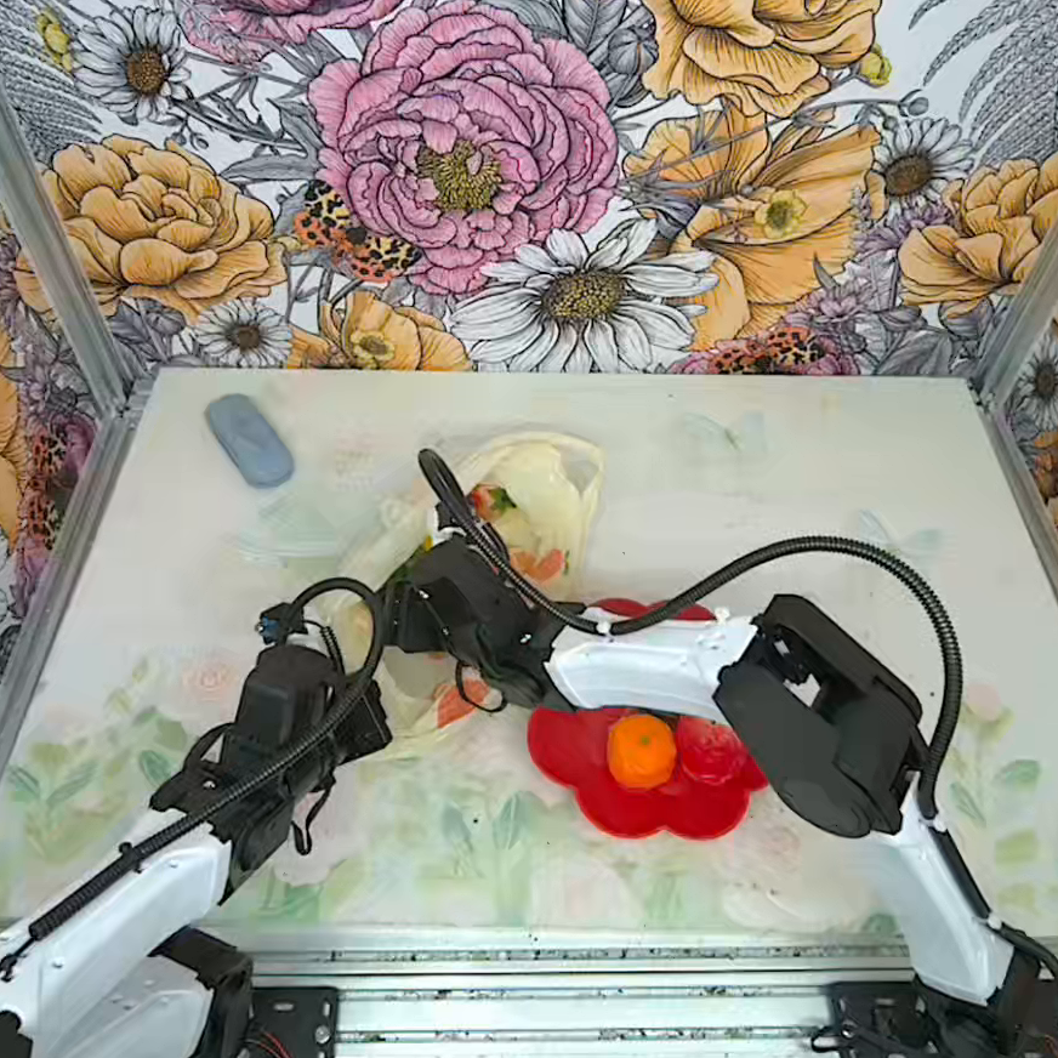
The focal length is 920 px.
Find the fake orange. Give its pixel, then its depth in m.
(642, 751), 0.866 m
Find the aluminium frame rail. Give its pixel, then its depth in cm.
(470, 1005), 79.0 cm
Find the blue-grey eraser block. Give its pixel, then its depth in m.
(237, 422), 1.156 m
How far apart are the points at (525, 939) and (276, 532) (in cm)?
53.1
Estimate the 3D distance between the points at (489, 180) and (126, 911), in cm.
80.4
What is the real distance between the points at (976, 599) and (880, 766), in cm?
56.3
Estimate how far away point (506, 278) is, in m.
1.154
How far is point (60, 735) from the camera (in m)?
0.925
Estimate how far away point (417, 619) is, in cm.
86.7
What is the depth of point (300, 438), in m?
1.182
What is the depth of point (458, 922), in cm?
81.4
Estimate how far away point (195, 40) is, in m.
0.925
